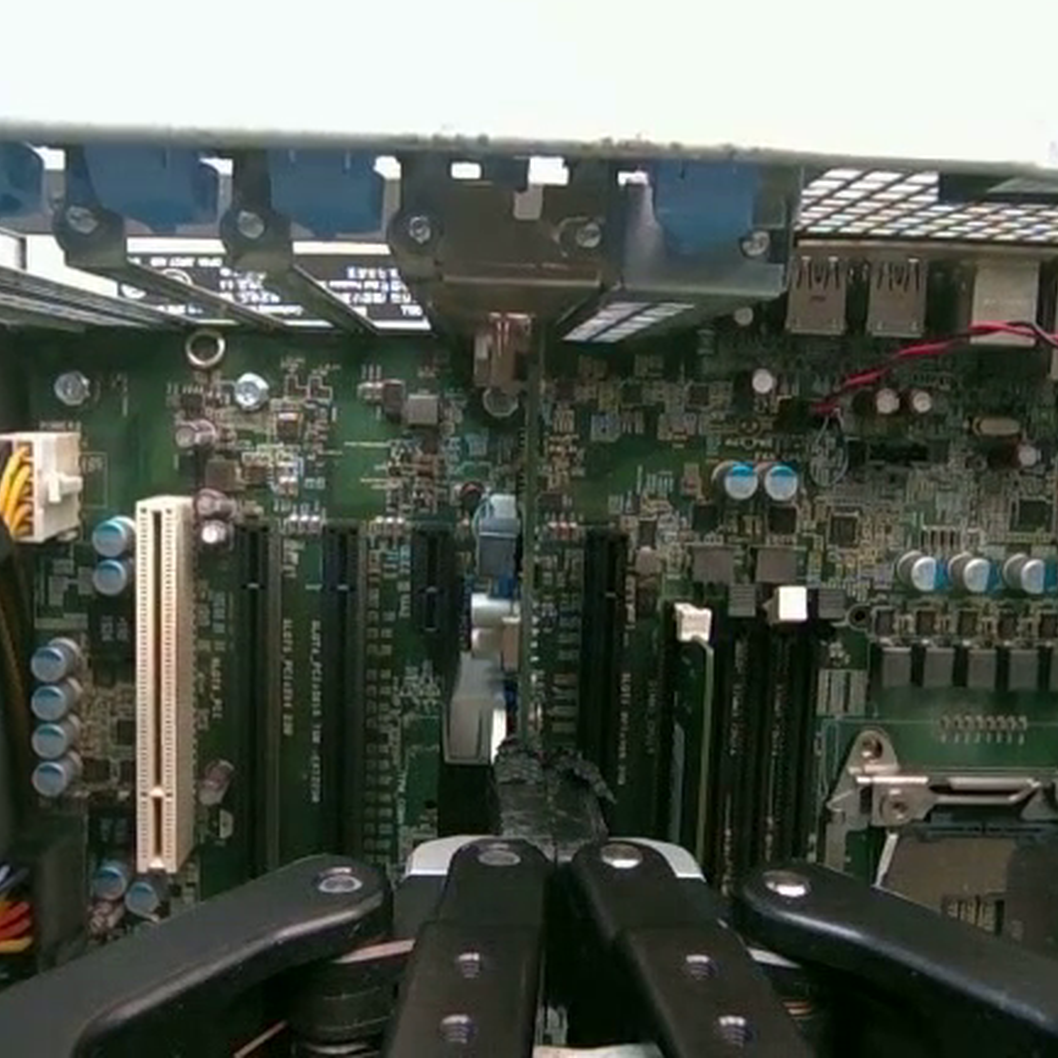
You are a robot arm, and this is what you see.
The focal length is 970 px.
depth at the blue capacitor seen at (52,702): 22.3 cm
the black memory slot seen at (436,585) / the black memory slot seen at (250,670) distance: 5.0 cm
